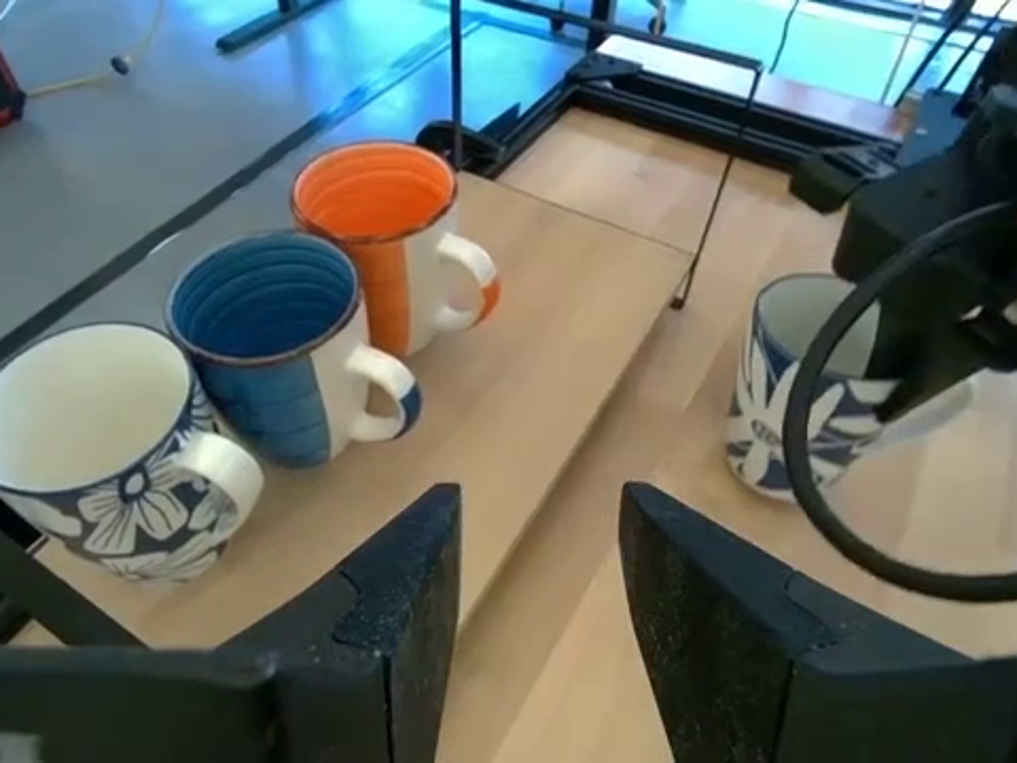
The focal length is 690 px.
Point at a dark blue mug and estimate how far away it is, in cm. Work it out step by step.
Pixel: (268, 321)
Edge pixels: (232, 243), (343, 449)
Size in pixels = √((343 − 232)² + (449 − 243)²) = 234 px
Actual size ≈ 11.4 cm
Depth = focal length × actual size / size in pixels = 690 × 11.4 / 234 = 33.6 cm
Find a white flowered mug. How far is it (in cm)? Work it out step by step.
Pixel: (98, 452)
Edge pixels: (22, 355), (220, 553)
Size in pixels = √((220 − 22)² + (553 − 355)²) = 280 px
Actual size ≈ 11.9 cm
Depth = focal length × actual size / size in pixels = 690 × 11.9 / 280 = 29.3 cm
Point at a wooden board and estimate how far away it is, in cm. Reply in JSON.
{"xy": [518, 378], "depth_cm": 41.2}
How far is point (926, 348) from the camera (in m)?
0.292
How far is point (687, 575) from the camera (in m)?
0.078
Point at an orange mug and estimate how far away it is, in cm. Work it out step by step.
Pixel: (376, 189)
Edge pixels: (352, 146), (436, 333)
Size in pixels = √((436 − 352)² + (333 − 146)²) = 205 px
Actual size ≈ 11.4 cm
Depth = focal length × actual size / size in pixels = 690 × 11.4 / 205 = 38.4 cm
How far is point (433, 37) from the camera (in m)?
2.634
